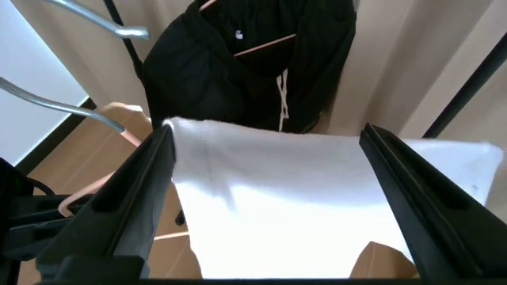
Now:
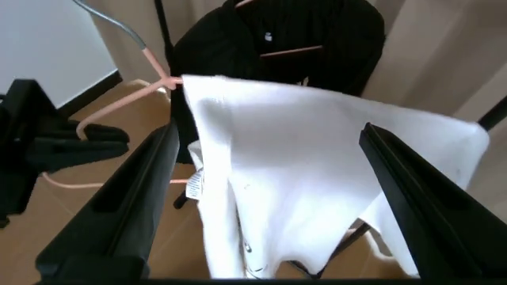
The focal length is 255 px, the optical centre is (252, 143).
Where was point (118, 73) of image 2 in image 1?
[90, 99]
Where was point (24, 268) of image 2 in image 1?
out of view
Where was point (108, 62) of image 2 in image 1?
[78, 90]
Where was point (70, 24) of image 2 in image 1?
[29, 58]
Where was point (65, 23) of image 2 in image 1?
[23, 58]
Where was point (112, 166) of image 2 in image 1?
hidden
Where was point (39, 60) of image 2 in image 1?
[2, 102]
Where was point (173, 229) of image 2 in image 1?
[178, 248]
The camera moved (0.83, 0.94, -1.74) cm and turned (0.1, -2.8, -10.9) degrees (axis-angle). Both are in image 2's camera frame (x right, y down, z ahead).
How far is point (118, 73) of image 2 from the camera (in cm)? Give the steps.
Match in image 1: (90, 99)
Lens distortion: small
With the camera's turn undone = (90, 99) rotated by (-0.1, 2.8, 10.9) degrees = (118, 73)
Shift in x = 118 - 118 = 0 px, too small to triangulate
Depth by eye ≈ 156.7 cm
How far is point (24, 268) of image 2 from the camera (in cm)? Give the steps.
Match in image 1: out of view, so can't triangulate
Depth by eye ≈ 106.3 cm
